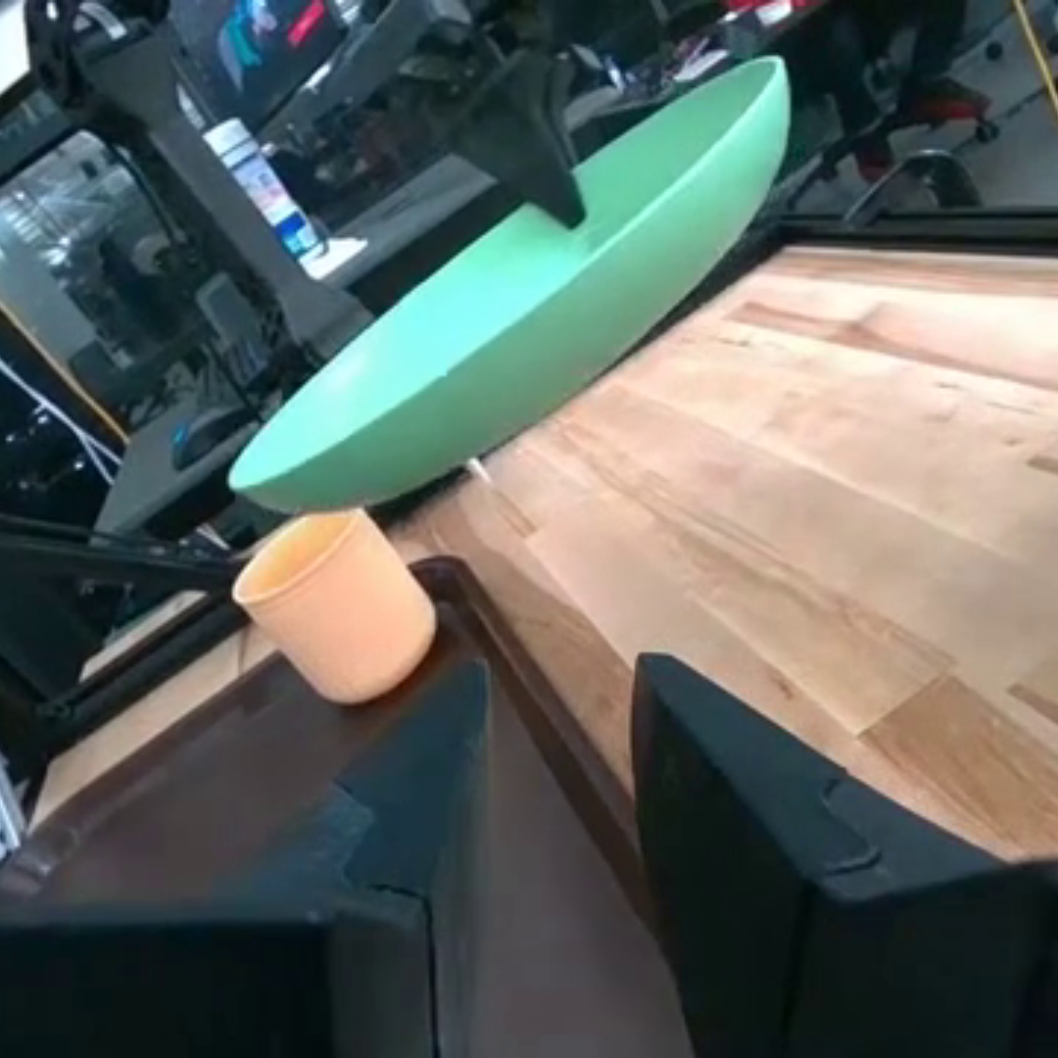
Left/right direction to push the orange cup to the tray at column 157, row 836: left.
To reach the green plate at column 501, row 336, the orange cup would have to move horizontally in the image, toward the right.
the orange cup is the destination; in depth from the camera, the green plate at column 501, row 336 goes farther
